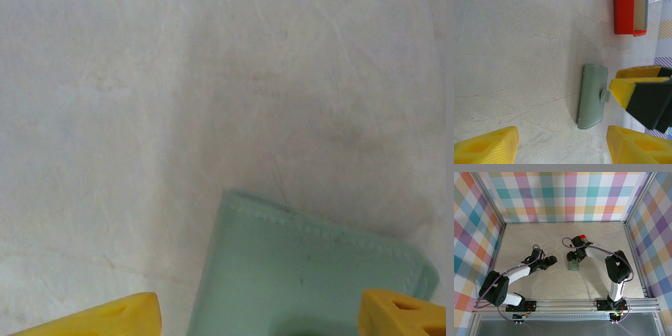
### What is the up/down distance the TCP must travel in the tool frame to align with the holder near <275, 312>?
down: 2.1 centimetres

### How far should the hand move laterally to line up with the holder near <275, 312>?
right: 0.6 centimetres

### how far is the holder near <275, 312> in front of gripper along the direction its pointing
1.9 centimetres

